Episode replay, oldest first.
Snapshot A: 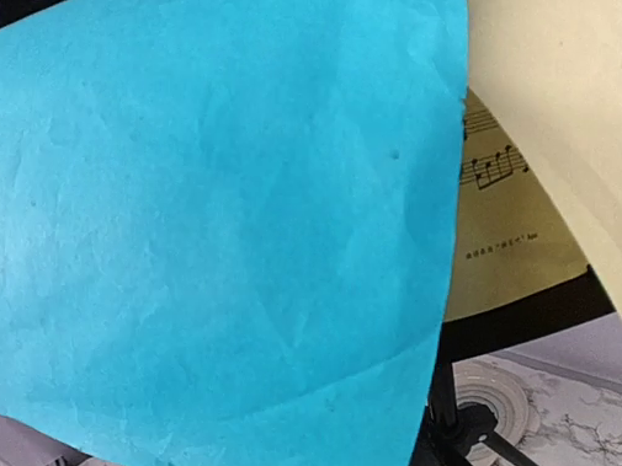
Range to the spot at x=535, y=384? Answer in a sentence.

In camera coordinates, the spot at x=535, y=384 has a depth of 587 millimeters.

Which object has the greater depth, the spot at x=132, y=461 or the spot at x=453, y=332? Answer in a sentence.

Depth comparison of the spot at x=132, y=461 and the spot at x=453, y=332: the farther is the spot at x=453, y=332.

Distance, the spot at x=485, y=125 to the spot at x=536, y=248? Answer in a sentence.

The real-world distance between the spot at x=485, y=125 and the spot at x=536, y=248 is approximately 50 millimeters.

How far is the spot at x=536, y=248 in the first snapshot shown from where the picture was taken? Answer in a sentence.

The spot at x=536, y=248 in the first snapshot shown has a depth from the camera of 146 millimeters.

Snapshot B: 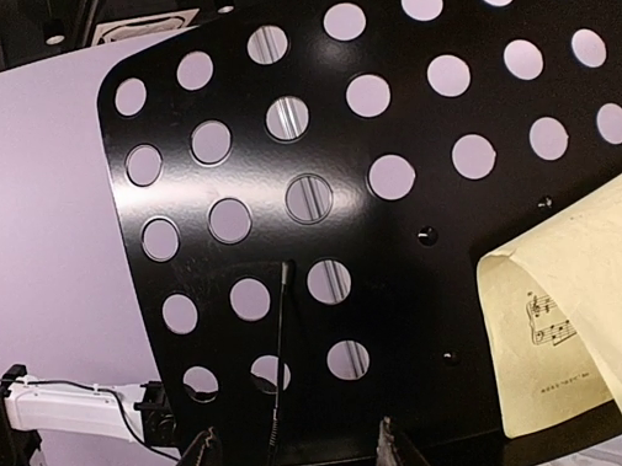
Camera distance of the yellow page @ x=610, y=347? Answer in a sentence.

The distance from the camera to the yellow page @ x=610, y=347 is 127 millimeters.

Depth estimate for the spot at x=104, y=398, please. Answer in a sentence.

The estimated depth of the spot at x=104, y=398 from the camera is 426 millimeters.

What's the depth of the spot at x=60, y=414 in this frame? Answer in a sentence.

Seen from the camera, the spot at x=60, y=414 lies at a depth of 411 millimeters.

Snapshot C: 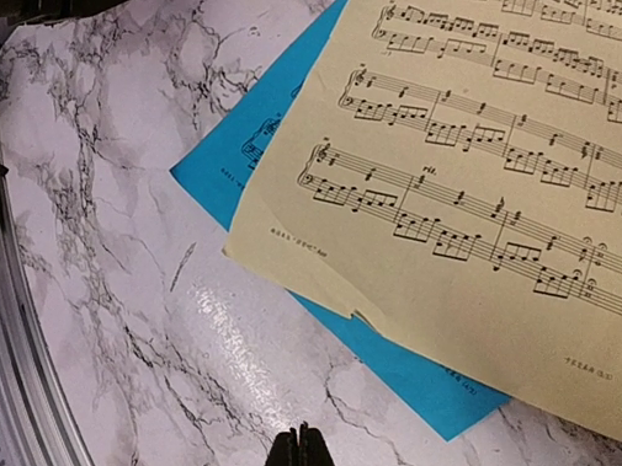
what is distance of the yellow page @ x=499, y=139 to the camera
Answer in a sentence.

The yellow page @ x=499, y=139 has a depth from the camera of 180 millimeters.

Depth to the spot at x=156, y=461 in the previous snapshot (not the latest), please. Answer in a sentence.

In camera coordinates, the spot at x=156, y=461 in the previous snapshot (not the latest) has a depth of 769 millimeters.

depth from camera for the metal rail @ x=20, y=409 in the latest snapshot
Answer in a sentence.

Seen from the camera, the metal rail @ x=20, y=409 in the latest snapshot lies at a depth of 237 millimeters.

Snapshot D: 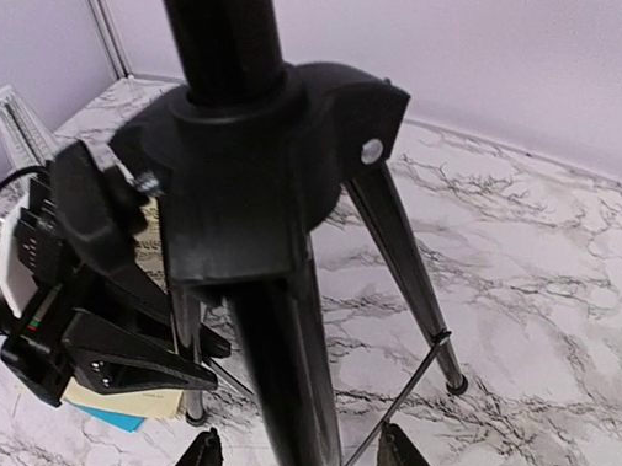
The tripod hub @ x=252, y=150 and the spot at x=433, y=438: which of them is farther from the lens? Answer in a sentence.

Of the tripod hub @ x=252, y=150 and the spot at x=433, y=438, the one sitting further away is the spot at x=433, y=438.

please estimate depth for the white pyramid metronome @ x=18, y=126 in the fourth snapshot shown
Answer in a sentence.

The white pyramid metronome @ x=18, y=126 in the fourth snapshot shown is at a depth of 438 millimeters.

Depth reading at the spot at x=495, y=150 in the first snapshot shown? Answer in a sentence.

The spot at x=495, y=150 in the first snapshot shown lies at roughly 144 millimeters from the camera.

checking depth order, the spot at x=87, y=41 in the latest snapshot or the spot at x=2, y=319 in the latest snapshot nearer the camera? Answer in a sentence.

Of the spot at x=87, y=41 in the latest snapshot and the spot at x=2, y=319 in the latest snapshot, the shallower in depth is the spot at x=2, y=319 in the latest snapshot.

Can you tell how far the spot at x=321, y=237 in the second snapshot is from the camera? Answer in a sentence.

Measured from the camera, the spot at x=321, y=237 in the second snapshot is 211 millimeters away.

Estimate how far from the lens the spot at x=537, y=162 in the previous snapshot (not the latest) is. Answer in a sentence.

The depth of the spot at x=537, y=162 in the previous snapshot (not the latest) is 172 millimeters.

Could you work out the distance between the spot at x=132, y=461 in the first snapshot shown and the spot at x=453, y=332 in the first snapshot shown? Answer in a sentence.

The Euclidean distance from the spot at x=132, y=461 in the first snapshot shown to the spot at x=453, y=332 in the first snapshot shown measures 120 millimeters.

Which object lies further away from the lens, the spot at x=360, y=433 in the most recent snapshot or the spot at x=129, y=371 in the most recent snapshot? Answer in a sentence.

Between the spot at x=360, y=433 in the most recent snapshot and the spot at x=129, y=371 in the most recent snapshot, the greater distance from the camera belongs to the spot at x=360, y=433 in the most recent snapshot.

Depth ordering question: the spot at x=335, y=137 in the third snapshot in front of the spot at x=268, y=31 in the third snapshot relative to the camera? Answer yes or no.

yes

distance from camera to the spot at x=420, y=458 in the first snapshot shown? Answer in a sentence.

The photo places the spot at x=420, y=458 in the first snapshot shown at a depth of 84 millimeters.

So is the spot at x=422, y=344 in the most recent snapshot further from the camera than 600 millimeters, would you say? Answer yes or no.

no

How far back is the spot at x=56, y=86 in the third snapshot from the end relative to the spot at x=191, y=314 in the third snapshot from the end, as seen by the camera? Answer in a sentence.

The spot at x=56, y=86 in the third snapshot from the end is more remote from the camera than the spot at x=191, y=314 in the third snapshot from the end by 440 millimeters.

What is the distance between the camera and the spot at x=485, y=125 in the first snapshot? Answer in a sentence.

Measured from the camera, the spot at x=485, y=125 in the first snapshot is 143 millimeters away.

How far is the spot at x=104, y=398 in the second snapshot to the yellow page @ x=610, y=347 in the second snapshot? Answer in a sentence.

The Euclidean distance from the spot at x=104, y=398 in the second snapshot to the yellow page @ x=610, y=347 in the second snapshot measures 484 millimeters.

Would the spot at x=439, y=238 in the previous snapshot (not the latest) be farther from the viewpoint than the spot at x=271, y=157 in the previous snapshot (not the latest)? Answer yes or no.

no

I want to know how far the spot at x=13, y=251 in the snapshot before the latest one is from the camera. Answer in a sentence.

The depth at the spot at x=13, y=251 in the snapshot before the latest one is 276 millimeters.

